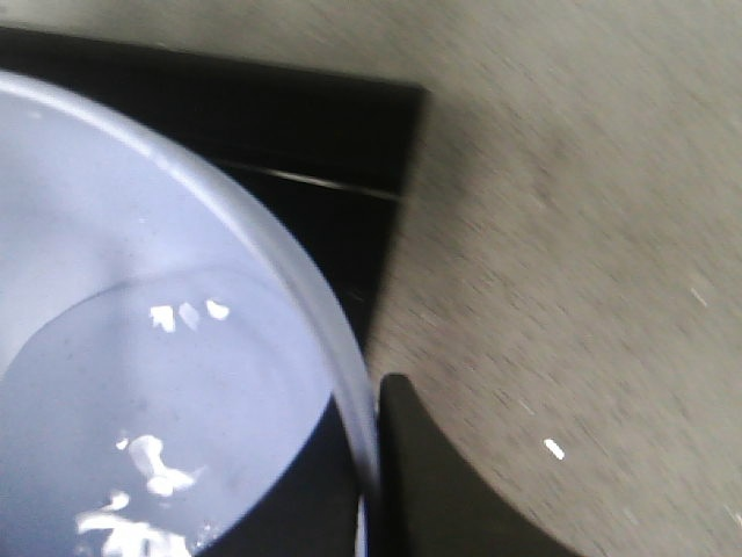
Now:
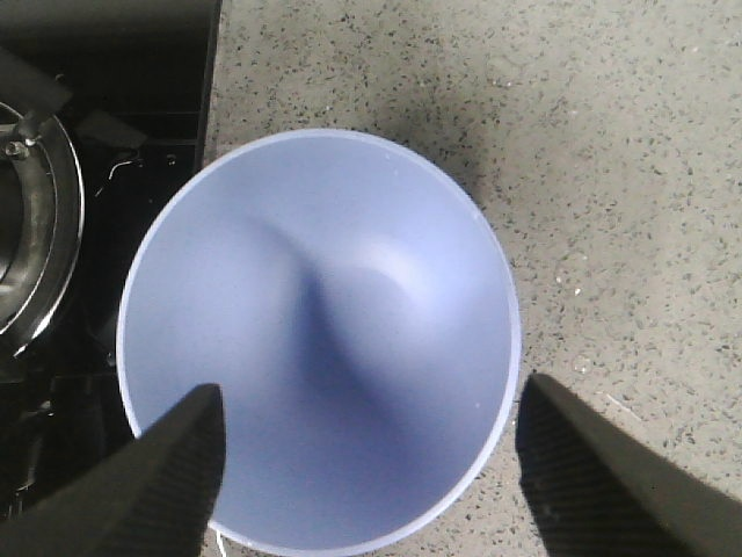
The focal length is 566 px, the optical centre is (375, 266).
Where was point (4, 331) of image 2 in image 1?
hidden
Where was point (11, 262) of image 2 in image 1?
hidden
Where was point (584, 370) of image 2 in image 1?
out of view
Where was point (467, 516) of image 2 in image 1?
out of view
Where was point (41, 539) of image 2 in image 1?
on the gripper
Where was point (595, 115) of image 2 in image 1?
out of view
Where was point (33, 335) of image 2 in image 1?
hidden
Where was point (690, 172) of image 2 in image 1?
out of view
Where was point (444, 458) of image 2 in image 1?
out of view
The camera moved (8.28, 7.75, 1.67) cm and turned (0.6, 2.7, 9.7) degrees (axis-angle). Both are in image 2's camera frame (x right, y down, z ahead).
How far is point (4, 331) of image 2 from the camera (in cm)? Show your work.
In image 1: hidden, so can't triangulate
Estimated depth ≈ 29.8 cm
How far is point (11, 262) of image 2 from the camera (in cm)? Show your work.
In image 1: hidden, so can't triangulate
Estimated depth ≈ 30.2 cm
